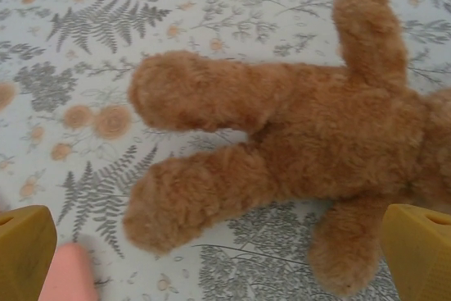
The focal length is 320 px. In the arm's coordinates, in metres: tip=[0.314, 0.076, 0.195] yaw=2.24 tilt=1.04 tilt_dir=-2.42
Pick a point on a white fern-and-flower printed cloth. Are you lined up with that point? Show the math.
White fern-and-flower printed cloth: at (74, 4)
Spot straight below the gripper: (242, 277)
Offset right in the image ≈ -0.207 m
Offset up in the image ≈ 0.325 m
Image right, in the arm's axes = (cos(yaw), sin(yaw)) = (cos(2.24), sin(2.24)) = (-0.620, 0.784)
Image up, in the arm's axes = (-sin(yaw), cos(yaw)) = (-0.784, -0.620)
Move = offset right × image right + offset up × image up = -0.207 × (-0.620, 0.784) + 0.325 × (-0.784, -0.620) = (-0.126, -0.364) m
Target = tip + move = (0.314, 0.076) + (-0.126, -0.364) = (0.188, -0.288) m
Length of the move = √((-0.126)² + (-0.364)²) = 0.385 m
Lined up (within 0.02 m)? 0.385 ≥ 0.02, so no
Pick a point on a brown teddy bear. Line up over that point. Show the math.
Brown teddy bear: at (345, 135)
Spot straight below the gripper: (242, 277)
Offset right in the image ≈ 0.075 m
Offset up in the image ≈ 0.076 m
Image right, in the arm's axes = (cos(yaw), sin(yaw)) = (cos(2.24), sin(2.24)) = (-0.620, 0.784)
Image up, in the arm's axes = (-sin(yaw), cos(yaw)) = (-0.784, -0.620)
Move = offset right × image right + offset up × image up = 0.075 × (-0.620, 0.784) + 0.076 × (-0.784, -0.620) = (-0.106, 0.012) m
Target = tip + move = (0.314, 0.076) + (-0.106, 0.012) = (0.208, 0.088) m
Length of the move = √((-0.106)² + 0.012²) = 0.107 m
Lined up before moving (within 0.02 m)? 0.107 ≥ 0.02, so no
